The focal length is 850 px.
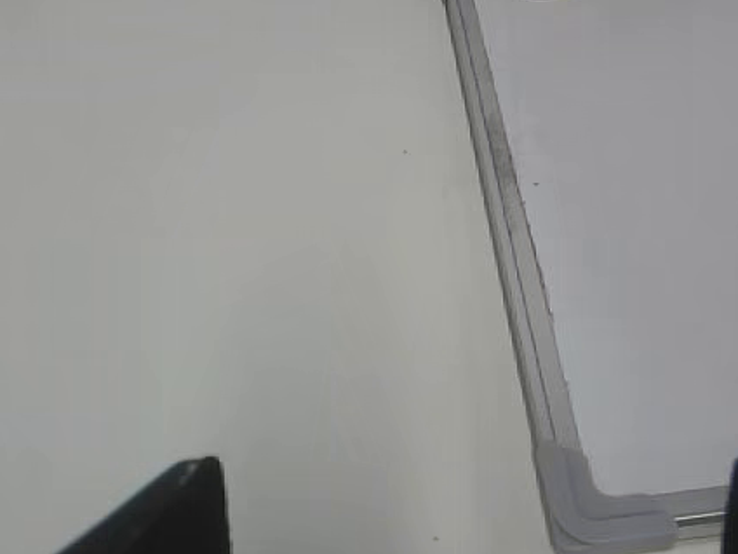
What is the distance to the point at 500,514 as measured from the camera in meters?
0.353

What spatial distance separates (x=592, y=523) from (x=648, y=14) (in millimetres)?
350

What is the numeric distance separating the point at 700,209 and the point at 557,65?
14.2 cm

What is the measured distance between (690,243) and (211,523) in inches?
14.20

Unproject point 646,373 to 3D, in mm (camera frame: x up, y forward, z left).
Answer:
(-44, 379, -126)

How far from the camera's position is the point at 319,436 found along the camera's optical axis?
1.278ft

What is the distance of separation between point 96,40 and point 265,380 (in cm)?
32.2

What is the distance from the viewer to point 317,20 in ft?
1.957

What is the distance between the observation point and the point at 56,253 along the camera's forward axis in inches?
19.17

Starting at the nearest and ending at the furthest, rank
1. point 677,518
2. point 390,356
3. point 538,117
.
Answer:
point 677,518
point 390,356
point 538,117

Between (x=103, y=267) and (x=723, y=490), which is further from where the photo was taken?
(x=103, y=267)

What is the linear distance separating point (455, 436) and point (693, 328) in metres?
0.123

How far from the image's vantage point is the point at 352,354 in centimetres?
41.6

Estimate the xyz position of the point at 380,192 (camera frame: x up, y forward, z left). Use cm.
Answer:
(4.7, 48.2, -0.7)

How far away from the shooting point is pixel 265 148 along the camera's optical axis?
1.702 feet

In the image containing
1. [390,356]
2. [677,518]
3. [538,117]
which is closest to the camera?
[677,518]

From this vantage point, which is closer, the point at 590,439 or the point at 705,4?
the point at 590,439

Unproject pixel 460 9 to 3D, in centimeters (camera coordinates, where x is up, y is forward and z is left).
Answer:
(17.8, 57.3, -6.1)

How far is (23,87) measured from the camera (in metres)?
0.589

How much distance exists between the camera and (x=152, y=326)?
444mm

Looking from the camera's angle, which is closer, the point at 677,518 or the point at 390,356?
the point at 677,518

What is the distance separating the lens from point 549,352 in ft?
1.290

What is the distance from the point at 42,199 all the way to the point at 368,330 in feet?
0.722
